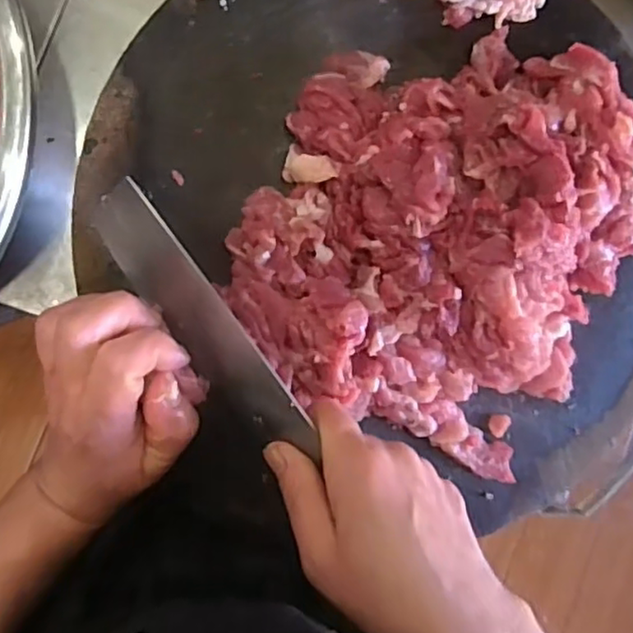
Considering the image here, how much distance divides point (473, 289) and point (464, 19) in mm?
152

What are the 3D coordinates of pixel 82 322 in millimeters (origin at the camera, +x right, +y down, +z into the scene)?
(-103, 1, 282)

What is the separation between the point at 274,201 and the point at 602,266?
0.579 feet

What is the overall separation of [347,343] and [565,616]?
3.874 ft

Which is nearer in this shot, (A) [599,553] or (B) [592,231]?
(B) [592,231]

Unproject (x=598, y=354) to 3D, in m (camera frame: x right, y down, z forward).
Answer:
(0.165, 0.019, 0.390)

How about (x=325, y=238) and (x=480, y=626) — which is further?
(x=325, y=238)

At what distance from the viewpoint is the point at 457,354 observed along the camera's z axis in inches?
13.64

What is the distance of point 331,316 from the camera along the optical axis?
1.066 ft

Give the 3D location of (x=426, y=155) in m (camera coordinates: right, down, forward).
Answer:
(0.053, -0.079, 0.303)

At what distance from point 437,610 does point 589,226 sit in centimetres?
19.2

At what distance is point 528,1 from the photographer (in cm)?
34.2

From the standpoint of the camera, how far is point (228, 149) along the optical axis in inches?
13.05

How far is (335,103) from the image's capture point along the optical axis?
31.8 cm

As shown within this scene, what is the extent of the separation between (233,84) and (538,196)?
0.17 meters

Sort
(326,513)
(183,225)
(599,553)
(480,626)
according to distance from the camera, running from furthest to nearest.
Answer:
(599,553) → (183,225) → (326,513) → (480,626)

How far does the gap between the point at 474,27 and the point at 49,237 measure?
0.893 feet

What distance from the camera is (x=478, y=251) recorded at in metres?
0.32

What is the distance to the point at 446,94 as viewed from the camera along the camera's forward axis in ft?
1.05

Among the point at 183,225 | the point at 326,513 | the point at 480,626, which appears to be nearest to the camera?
the point at 480,626

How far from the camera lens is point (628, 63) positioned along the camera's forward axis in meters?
0.37

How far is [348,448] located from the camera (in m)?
0.30

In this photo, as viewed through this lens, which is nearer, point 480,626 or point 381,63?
point 480,626
